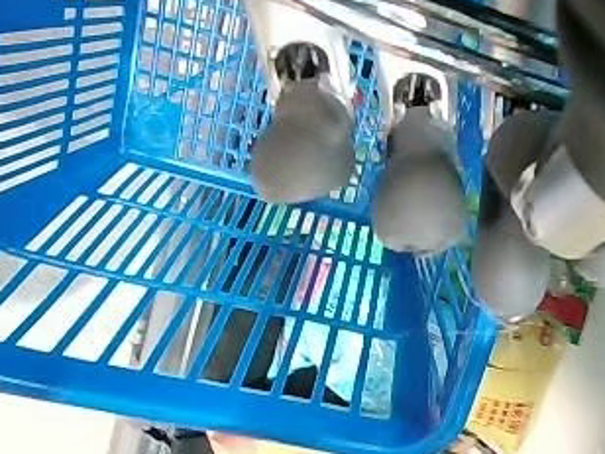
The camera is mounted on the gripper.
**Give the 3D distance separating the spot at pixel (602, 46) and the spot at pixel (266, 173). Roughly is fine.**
7 cm

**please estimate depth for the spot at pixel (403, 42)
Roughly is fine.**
11 cm

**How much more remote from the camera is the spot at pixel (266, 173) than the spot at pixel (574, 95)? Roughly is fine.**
5 cm

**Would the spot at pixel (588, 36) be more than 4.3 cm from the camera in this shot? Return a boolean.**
True

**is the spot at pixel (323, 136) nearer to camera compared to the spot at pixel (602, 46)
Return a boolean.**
False

